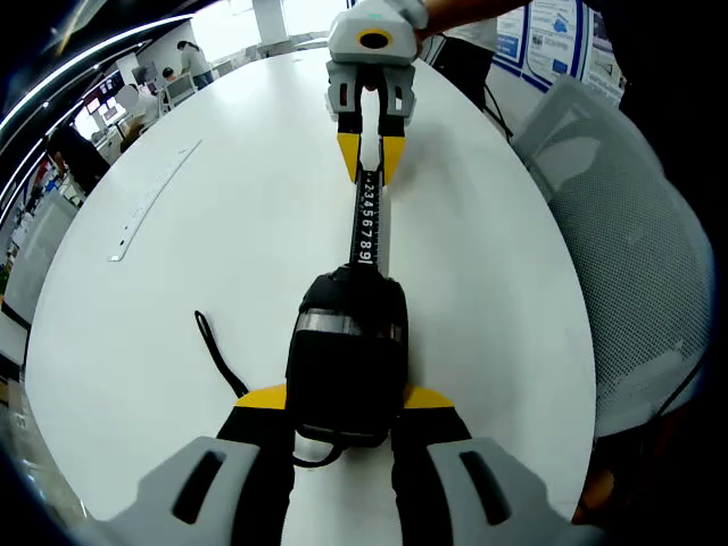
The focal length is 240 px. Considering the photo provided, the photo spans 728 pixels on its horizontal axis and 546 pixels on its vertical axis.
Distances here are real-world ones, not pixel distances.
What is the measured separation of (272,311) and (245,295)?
0.034 m

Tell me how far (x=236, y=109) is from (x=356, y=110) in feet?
1.954

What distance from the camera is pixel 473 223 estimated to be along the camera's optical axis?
218 mm

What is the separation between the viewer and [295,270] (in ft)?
0.699

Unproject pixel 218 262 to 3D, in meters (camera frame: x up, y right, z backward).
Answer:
(0.022, -0.141, -0.230)

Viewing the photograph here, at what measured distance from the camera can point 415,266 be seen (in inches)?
7.92

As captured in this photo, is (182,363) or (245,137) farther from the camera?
(245,137)

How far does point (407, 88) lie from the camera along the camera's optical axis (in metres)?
0.175

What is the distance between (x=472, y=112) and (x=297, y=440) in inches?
23.48

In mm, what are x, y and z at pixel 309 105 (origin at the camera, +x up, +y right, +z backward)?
(399, -92, -431)

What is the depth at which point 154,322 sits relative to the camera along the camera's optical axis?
202 mm

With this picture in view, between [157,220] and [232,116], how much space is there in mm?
403

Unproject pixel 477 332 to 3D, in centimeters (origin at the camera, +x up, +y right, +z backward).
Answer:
(-3.9, 9.8, -16.7)

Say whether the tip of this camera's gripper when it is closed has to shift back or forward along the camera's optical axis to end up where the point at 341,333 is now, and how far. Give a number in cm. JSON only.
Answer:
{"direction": "back", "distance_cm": 2.6}

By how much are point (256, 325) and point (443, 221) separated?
0.655 feet

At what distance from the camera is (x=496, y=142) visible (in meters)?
0.298

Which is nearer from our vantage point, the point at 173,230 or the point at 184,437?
the point at 184,437

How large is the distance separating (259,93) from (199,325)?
774mm

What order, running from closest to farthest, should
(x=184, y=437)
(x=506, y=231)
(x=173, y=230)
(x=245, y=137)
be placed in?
(x=184, y=437)
(x=506, y=231)
(x=173, y=230)
(x=245, y=137)

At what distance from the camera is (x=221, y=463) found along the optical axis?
49mm

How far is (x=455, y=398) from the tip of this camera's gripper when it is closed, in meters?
0.081

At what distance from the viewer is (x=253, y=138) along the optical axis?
375mm

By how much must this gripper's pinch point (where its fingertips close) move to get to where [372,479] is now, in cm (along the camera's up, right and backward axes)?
(-7.6, 1.1, -0.9)

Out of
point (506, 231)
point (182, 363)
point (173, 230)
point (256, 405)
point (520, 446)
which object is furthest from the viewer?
point (173, 230)

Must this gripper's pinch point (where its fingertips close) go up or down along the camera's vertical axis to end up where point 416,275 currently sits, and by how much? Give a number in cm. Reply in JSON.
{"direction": "up", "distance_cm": 6.4}

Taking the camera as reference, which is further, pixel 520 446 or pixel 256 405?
pixel 520 446

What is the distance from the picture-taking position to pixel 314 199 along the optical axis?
256 millimetres
